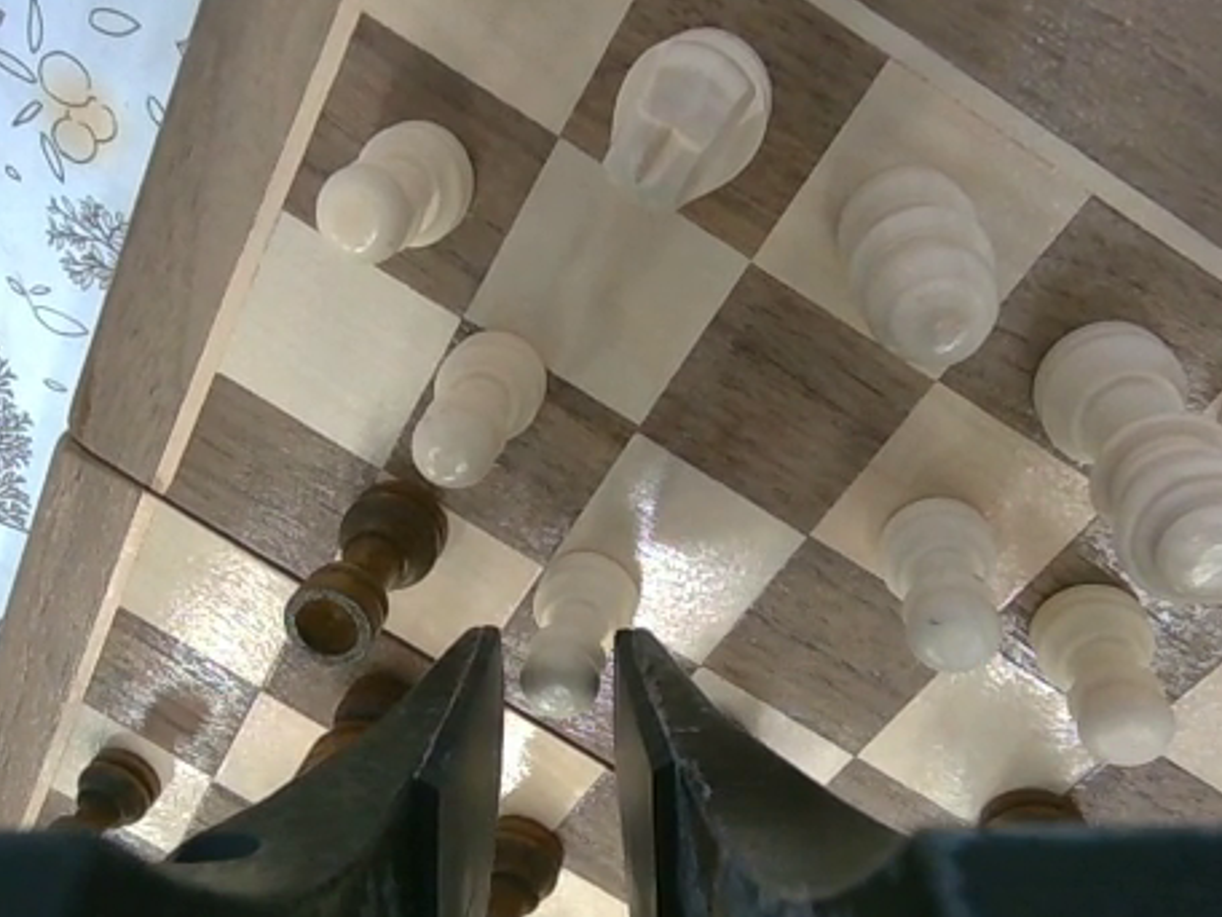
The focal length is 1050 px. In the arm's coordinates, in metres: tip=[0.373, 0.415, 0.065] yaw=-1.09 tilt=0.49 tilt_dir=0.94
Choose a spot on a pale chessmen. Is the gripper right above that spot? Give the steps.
Pale chessmen: at (1191, 508)
Going straight down, the gripper lands at: (553, 647)
Offset right in the picture ≈ 0.069 m
Offset up in the picture ≈ 0.040 m
Picture right, in the arm's axes = (cos(yaw), sin(yaw)) = (cos(-1.09), sin(-1.09)) = (0.462, -0.887)
Picture up, in the arm's axes = (-sin(yaw), cos(yaw)) = (0.887, 0.462)
Move = offset right × picture right + offset up × picture up = 0.069 × (0.462, -0.887) + 0.040 × (0.887, 0.462) = (0.067, -0.043) m
Goal = tip + move = (0.373, 0.415) + (0.067, -0.043) = (0.440, 0.372) m
Distance to move = √(0.067² + (-0.043)²) = 0.080 m
Lined up (within 0.02 m)? 0.080 ≥ 0.02, so no
